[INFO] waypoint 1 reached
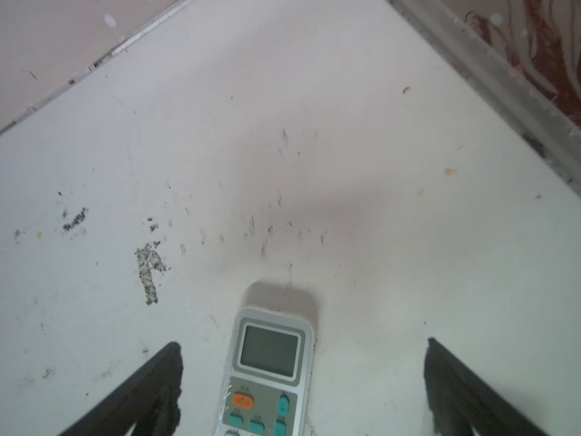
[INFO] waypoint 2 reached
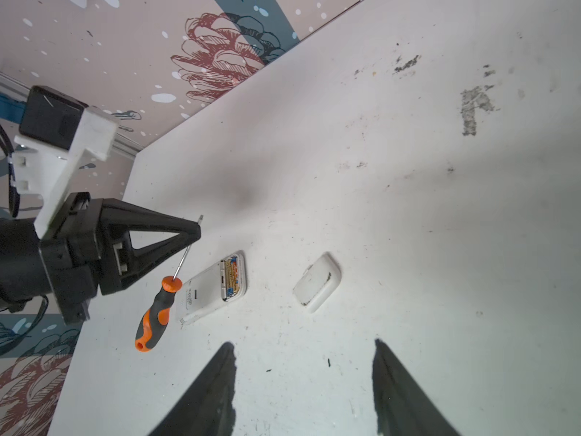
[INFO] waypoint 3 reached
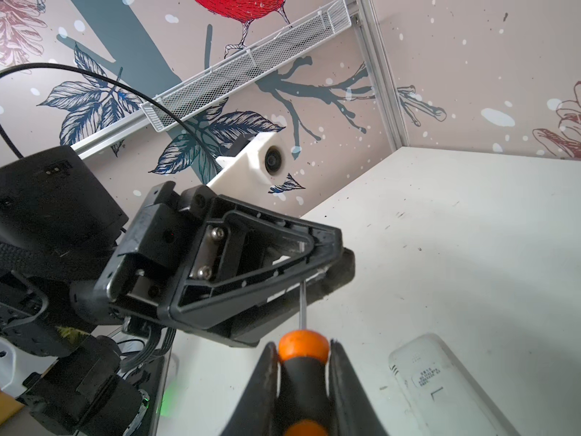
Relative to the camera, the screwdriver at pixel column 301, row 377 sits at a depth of 0.081 metres.
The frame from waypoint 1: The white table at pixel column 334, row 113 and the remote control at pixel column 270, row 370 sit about 0.181 metres from each other.
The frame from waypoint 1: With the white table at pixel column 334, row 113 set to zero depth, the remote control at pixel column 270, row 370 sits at -0.041 metres.
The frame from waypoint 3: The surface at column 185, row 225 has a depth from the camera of 0.143 metres.
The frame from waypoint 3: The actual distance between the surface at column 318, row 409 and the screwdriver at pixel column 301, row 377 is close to 0.010 metres.
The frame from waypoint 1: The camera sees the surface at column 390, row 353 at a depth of 0.153 metres.
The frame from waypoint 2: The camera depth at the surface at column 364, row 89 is 0.285 metres.
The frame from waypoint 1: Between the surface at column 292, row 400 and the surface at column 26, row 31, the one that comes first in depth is the surface at column 292, row 400.
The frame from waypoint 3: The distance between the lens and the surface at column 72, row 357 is 0.320 metres.
